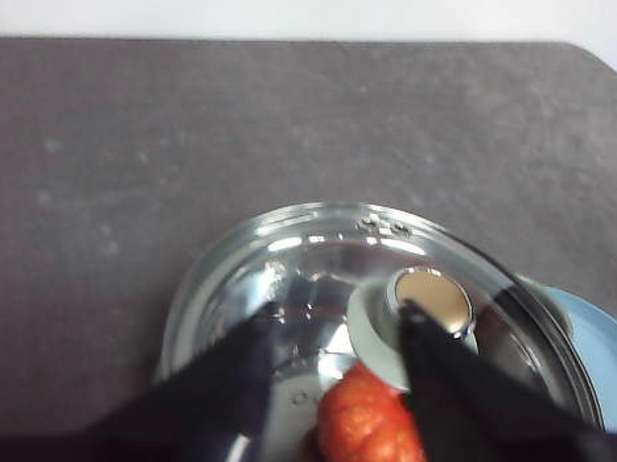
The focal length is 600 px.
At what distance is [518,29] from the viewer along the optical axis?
1079 mm

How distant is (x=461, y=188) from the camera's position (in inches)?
27.82

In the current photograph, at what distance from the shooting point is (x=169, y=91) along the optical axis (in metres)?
0.705

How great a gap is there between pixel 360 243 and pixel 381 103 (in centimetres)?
44.5

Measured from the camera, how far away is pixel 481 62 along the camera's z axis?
98.3 centimetres

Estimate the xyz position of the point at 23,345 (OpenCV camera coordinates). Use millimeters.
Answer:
(-200, 80, 440)

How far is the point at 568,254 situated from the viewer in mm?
662

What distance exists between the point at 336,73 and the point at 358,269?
0.493 metres

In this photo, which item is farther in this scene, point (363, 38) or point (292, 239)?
point (363, 38)

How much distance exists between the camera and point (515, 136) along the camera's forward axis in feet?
2.707

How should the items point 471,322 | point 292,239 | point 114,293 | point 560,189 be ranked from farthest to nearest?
point 560,189
point 114,293
point 292,239
point 471,322

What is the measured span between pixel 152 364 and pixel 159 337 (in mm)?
24

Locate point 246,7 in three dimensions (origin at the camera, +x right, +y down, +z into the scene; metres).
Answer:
(-0.085, -0.306, 0.810)

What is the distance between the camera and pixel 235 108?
71.1 cm

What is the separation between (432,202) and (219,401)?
0.603 m

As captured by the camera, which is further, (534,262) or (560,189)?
(560,189)

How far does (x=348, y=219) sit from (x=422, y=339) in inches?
11.53

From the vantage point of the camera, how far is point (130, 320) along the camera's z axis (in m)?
0.473

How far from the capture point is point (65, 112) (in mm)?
632

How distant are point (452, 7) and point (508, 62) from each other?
0.138 metres

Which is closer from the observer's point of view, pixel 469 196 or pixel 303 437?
pixel 303 437

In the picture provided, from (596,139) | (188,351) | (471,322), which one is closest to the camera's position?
(471,322)

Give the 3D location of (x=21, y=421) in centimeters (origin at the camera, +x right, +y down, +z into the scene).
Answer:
(-18.3, 12.2, 40.3)
